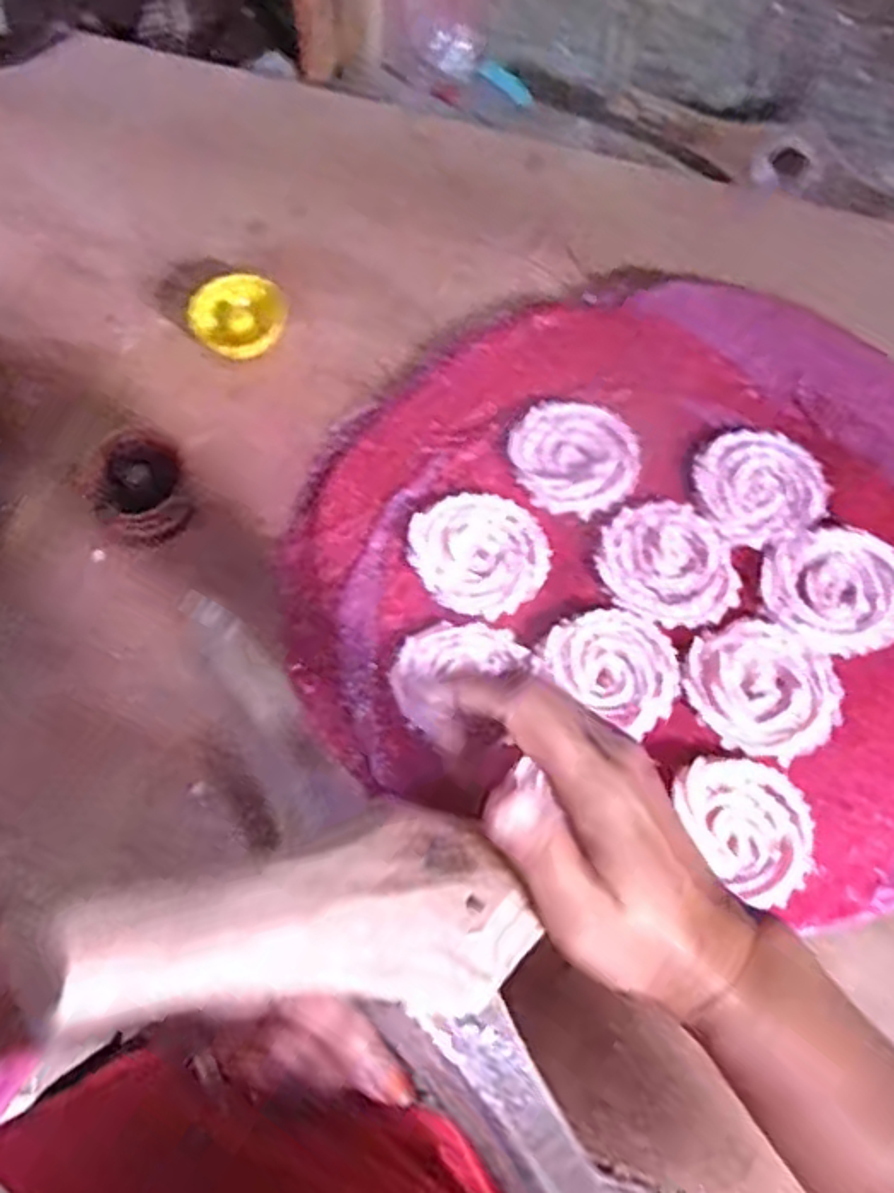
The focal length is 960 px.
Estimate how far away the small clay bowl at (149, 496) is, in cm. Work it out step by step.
Opposite edges: (141, 433), (141, 545)
True span: about 6.8 cm
Apparent span = 545 - 433 = 112 px
Depth = focal length * true span / apparent span = 960 * 6.8 / 112 = 58.3 cm
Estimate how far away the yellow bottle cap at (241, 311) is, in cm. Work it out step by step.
Opposite edges: (183, 314), (288, 314)
True span: about 7.1 cm
Apparent span = 288 - 183 = 105 px
Depth = focal length * true span / apparent span = 960 * 7.1 / 105 = 64.9 cm
